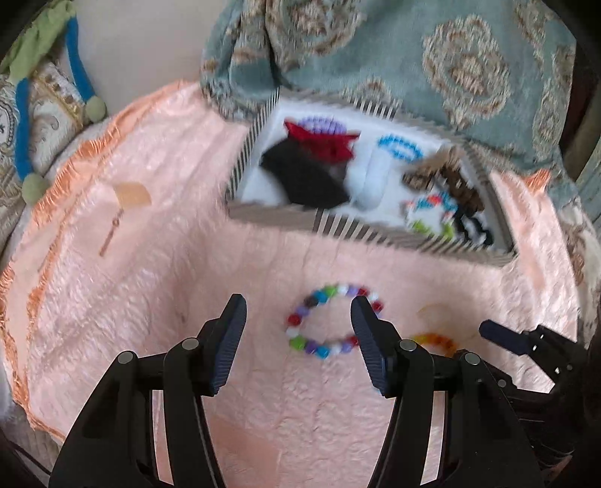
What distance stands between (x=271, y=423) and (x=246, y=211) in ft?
0.550

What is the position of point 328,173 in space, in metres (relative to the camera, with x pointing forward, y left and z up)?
(0.204, -0.029, 0.067)

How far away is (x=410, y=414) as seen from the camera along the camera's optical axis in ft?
0.144

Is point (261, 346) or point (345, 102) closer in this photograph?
point (261, 346)

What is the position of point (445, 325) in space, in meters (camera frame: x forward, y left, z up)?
(0.171, -0.135, -0.072)

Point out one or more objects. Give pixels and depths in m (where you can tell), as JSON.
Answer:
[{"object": "striped box", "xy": [361, 229], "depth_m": 0.190}, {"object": "multicoloured bead bracelet", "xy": [332, 319]}, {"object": "teal patterned blanket", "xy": [413, 56]}]

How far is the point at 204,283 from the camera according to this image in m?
0.171

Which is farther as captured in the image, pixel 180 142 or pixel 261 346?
pixel 180 142

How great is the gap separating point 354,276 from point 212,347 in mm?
140

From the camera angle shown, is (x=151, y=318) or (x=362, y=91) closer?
(x=151, y=318)

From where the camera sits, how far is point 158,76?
33.9 cm

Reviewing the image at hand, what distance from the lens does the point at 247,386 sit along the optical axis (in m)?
0.136

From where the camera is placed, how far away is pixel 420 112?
1.006 ft

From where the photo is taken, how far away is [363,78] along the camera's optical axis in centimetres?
30.0

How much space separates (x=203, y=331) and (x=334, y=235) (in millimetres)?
147

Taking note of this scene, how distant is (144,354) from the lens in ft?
0.387

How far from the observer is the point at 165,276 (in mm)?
149

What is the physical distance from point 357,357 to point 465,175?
32.4 centimetres
